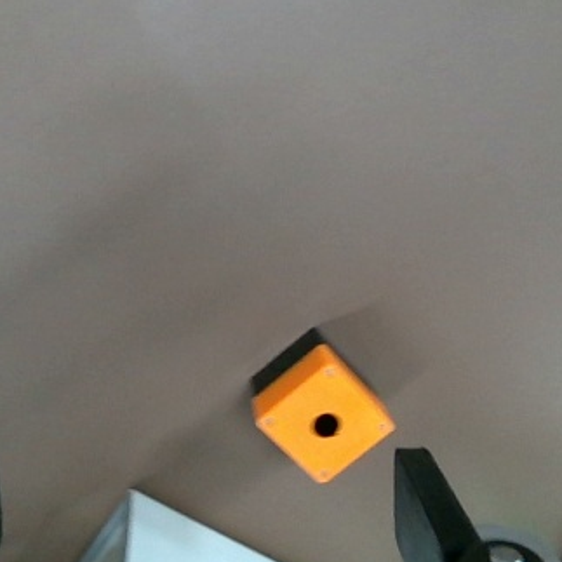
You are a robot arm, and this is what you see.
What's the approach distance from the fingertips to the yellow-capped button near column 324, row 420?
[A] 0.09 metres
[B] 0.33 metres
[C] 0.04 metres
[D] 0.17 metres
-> [B] 0.33 metres
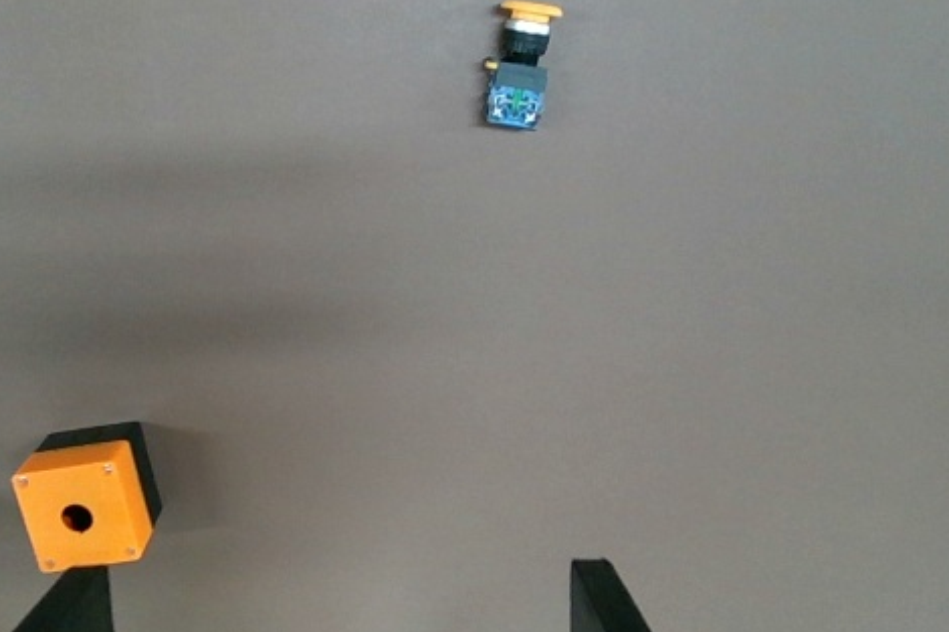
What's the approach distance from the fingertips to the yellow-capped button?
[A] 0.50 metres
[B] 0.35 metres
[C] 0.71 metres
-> [B] 0.35 metres
